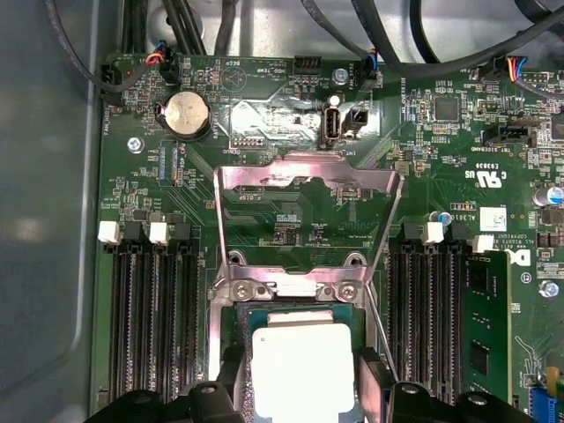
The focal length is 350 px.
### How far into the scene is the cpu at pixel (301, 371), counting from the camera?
approx. 14.2 cm

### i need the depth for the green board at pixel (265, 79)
approx. 16.5 cm

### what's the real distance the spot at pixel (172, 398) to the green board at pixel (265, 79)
approx. 15.1 cm

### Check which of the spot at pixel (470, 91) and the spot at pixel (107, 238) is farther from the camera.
the spot at pixel (470, 91)

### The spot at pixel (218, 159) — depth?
approx. 16.2 cm

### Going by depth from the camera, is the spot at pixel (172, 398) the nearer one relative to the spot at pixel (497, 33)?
yes

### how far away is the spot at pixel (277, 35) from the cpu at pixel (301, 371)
approx. 16.2 cm

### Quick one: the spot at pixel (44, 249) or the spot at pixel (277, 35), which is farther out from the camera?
the spot at pixel (277, 35)

